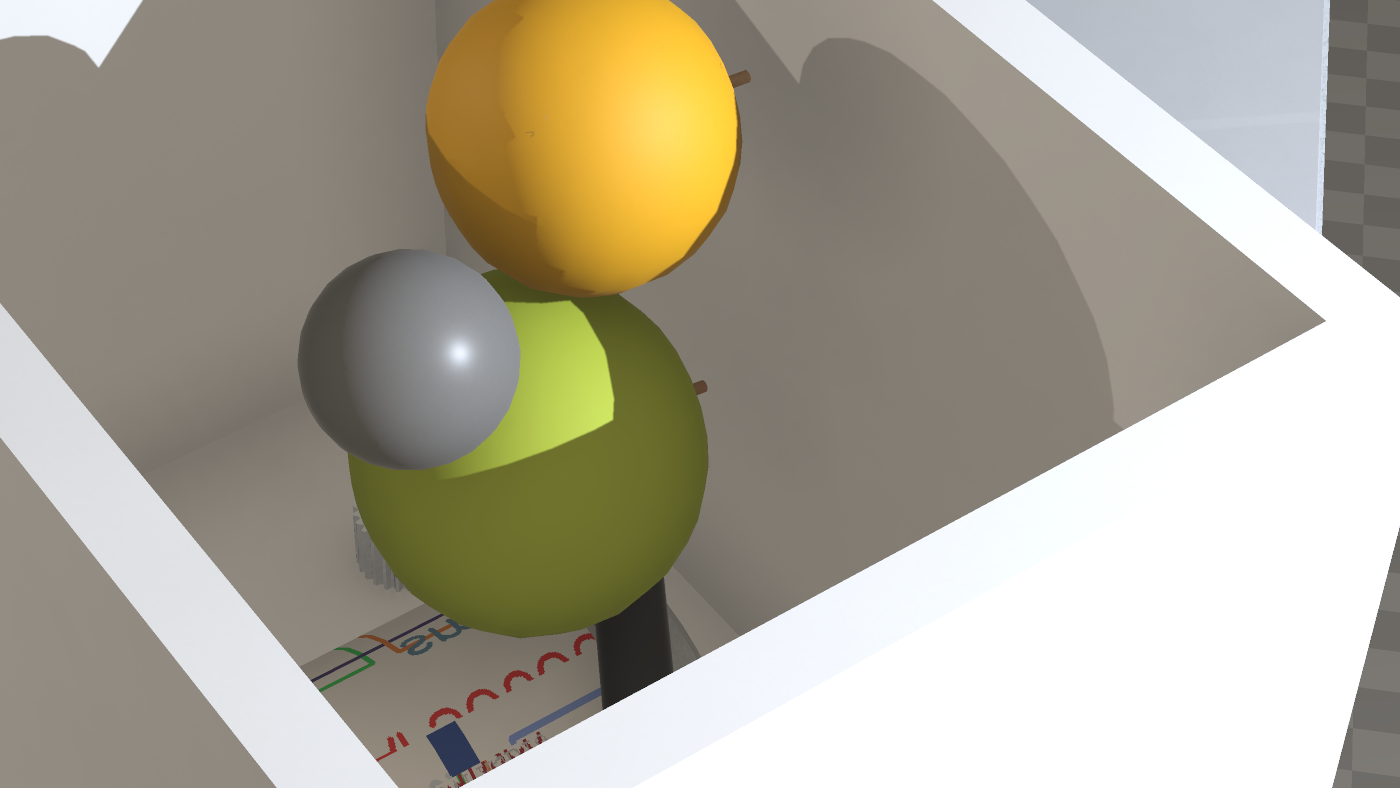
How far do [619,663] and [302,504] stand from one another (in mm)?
165

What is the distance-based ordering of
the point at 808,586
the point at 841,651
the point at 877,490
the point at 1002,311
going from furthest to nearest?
the point at 808,586
the point at 877,490
the point at 1002,311
the point at 841,651

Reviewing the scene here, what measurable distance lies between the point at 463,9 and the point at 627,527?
0.596 feet

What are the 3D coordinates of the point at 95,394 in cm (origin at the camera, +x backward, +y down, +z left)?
(-75.9, 0.0, 14.3)

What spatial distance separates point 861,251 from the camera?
24.87 inches

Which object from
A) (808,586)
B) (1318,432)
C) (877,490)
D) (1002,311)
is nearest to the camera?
(1318,432)

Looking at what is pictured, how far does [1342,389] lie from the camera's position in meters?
0.506

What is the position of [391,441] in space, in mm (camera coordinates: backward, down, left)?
(-565, 8, 54)

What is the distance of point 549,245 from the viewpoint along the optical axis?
58.2cm

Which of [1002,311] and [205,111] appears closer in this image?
[1002,311]

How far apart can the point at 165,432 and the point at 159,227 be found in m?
0.064

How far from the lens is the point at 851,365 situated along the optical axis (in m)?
0.654

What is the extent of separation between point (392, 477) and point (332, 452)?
7.50 inches

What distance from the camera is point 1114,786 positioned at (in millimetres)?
540

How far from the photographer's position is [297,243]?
0.770 meters

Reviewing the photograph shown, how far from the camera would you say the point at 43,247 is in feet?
2.364

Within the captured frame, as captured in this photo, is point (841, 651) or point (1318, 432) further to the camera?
point (1318, 432)

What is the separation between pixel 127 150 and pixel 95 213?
17 mm

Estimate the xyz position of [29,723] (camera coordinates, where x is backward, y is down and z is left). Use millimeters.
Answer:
(-555, 57, 116)

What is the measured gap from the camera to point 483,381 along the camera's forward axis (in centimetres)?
56.5

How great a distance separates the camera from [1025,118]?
0.565 metres

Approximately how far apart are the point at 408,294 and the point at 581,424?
0.049 metres
